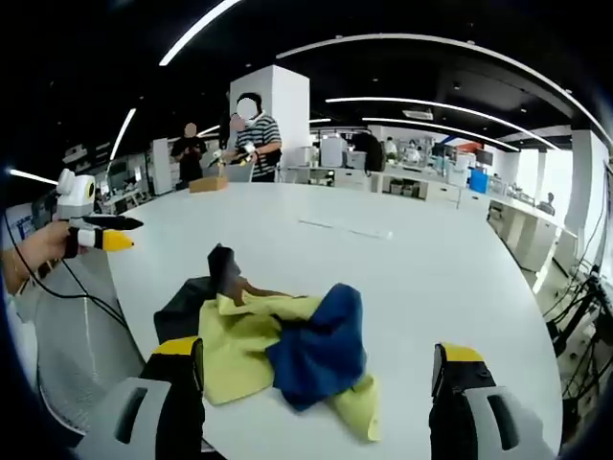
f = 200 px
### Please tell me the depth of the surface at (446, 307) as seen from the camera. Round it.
1 ft

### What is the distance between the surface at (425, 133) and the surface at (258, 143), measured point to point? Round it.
18 ft

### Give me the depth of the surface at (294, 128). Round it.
9 ft

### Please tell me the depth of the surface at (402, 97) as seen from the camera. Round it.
11 ft

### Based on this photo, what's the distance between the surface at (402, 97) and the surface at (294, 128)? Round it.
10 ft

